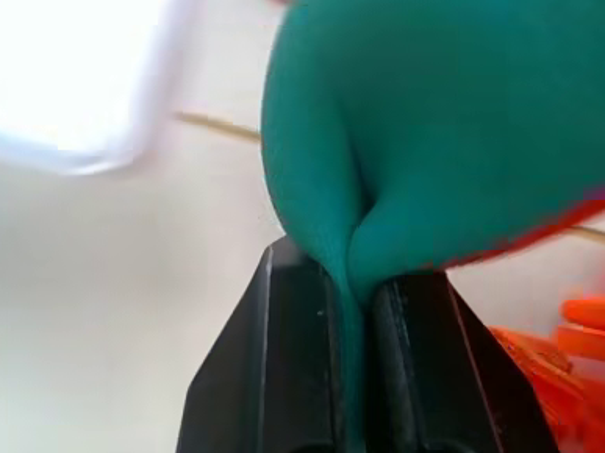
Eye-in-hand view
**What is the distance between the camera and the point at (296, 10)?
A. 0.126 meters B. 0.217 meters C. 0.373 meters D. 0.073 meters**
D. 0.073 meters

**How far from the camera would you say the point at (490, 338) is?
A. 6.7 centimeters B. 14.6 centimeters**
A. 6.7 centimeters

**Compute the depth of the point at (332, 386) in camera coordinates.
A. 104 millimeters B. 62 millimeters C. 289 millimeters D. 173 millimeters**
B. 62 millimeters

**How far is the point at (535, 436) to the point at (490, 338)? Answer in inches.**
0.4 inches

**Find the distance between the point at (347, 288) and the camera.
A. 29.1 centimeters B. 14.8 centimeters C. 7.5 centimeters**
C. 7.5 centimeters

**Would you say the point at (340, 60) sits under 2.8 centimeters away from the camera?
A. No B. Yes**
A. No

